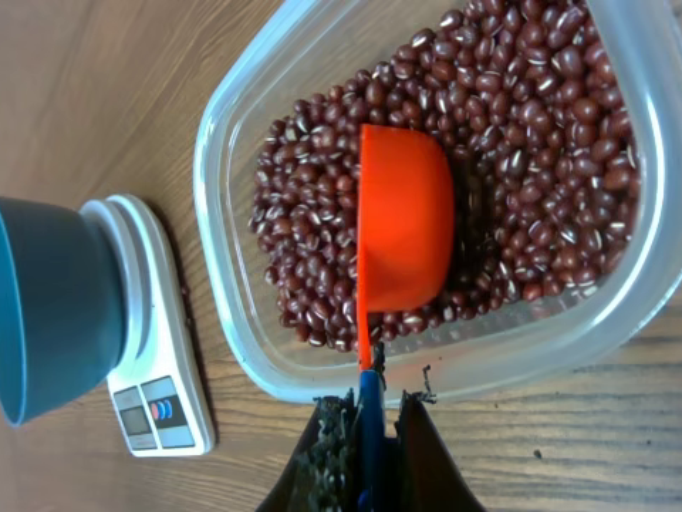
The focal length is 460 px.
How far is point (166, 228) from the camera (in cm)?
37.2
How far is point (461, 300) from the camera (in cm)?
14.9
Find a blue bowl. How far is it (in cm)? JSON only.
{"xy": [47, 269], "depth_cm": 29.0}
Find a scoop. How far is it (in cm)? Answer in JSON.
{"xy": [405, 236], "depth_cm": 12.9}
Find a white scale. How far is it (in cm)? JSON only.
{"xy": [152, 383], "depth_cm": 35.9}
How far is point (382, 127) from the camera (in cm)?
14.1
